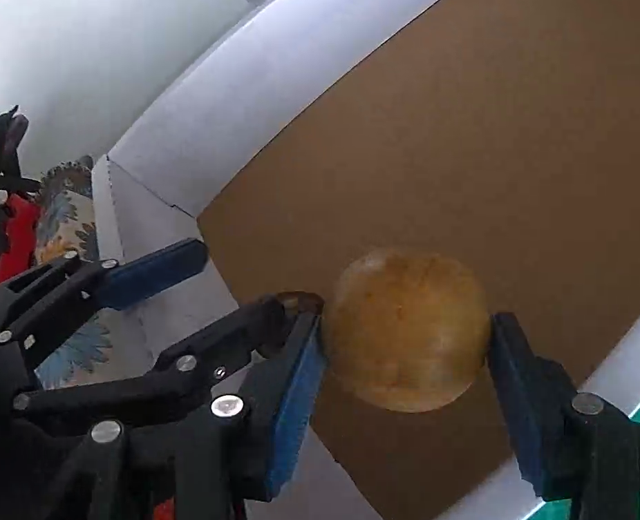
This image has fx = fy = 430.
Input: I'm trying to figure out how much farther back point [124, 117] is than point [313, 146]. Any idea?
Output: approx. 1413 mm
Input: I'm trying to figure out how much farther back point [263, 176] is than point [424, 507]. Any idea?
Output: approx. 140 mm
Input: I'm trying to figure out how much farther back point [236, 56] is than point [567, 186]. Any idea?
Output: approx. 84 mm
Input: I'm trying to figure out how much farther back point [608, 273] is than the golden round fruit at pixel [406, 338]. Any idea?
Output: approx. 61 mm
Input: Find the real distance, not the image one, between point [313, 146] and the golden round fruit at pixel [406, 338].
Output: approx. 214 mm
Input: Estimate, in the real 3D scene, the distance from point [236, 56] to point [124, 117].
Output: approx. 1724 mm
